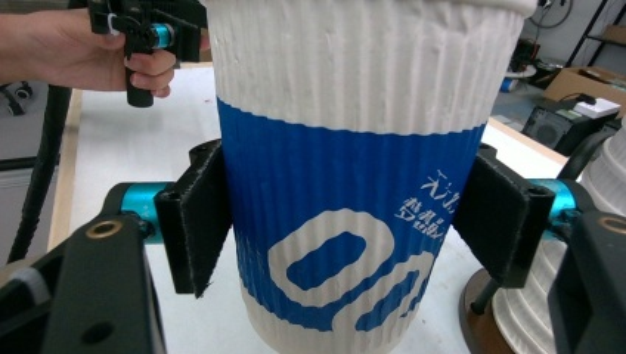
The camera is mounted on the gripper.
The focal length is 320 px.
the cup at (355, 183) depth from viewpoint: 6.7 cm
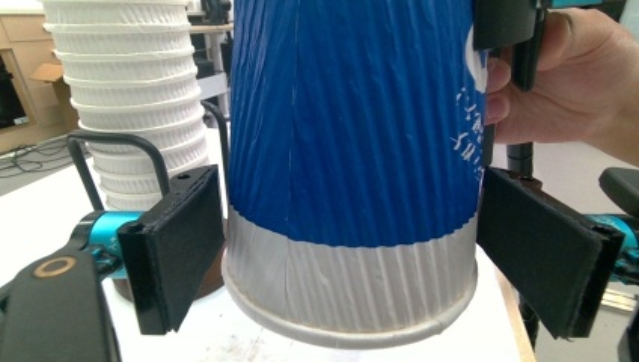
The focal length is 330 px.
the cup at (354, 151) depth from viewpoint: 6.9 cm
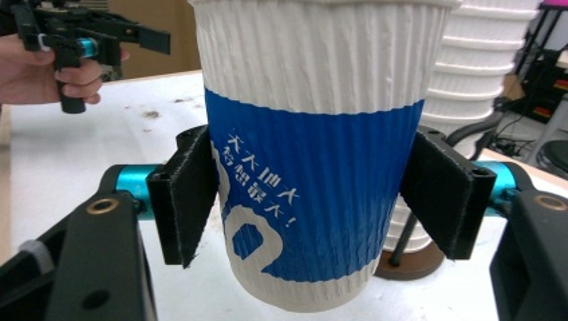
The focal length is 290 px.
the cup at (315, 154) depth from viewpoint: 7.1 cm
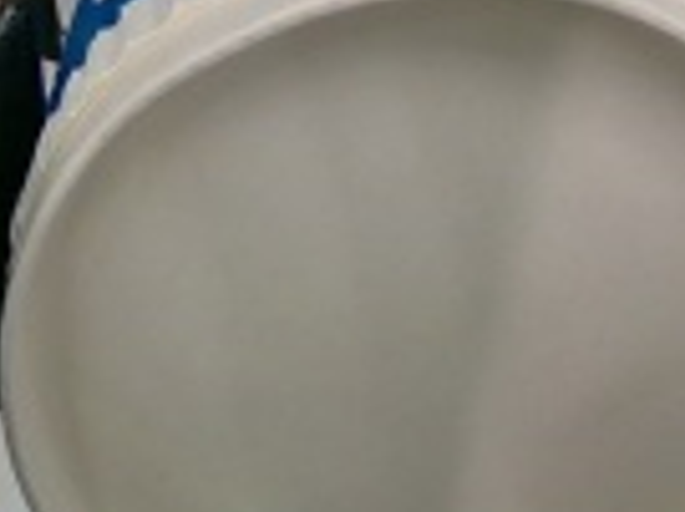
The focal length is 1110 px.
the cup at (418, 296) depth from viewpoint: 8.2 cm
